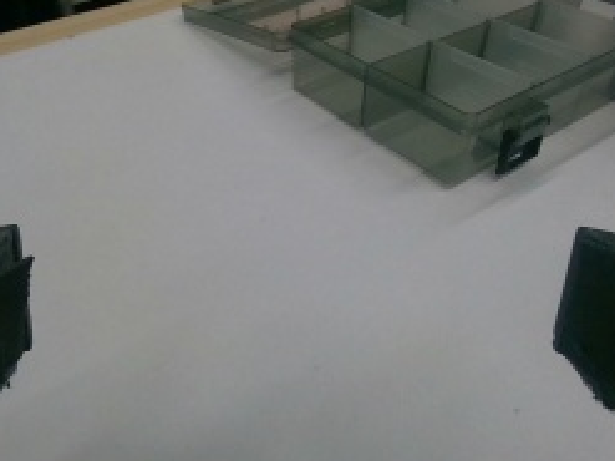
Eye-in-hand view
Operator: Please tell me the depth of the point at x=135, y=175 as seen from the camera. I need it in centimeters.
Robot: It's about 27.2 centimeters away.
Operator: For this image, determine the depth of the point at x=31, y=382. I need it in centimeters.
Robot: 18.5 centimeters.
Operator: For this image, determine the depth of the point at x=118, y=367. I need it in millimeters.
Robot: 192 millimeters from the camera.
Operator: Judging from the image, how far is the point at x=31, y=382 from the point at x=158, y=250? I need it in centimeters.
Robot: Around 7.5 centimeters.
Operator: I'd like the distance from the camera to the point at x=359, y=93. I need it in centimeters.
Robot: I'd say 29.2 centimeters.
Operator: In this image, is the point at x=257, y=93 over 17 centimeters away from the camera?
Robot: Yep.
